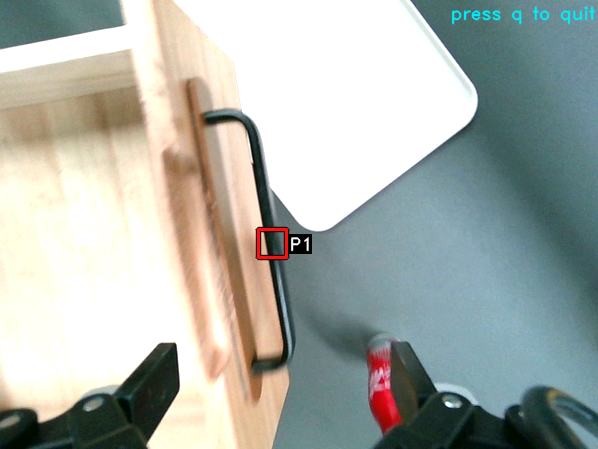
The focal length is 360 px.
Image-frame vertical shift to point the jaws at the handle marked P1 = up
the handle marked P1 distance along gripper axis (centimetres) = 7.3
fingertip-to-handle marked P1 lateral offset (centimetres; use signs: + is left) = 1.0
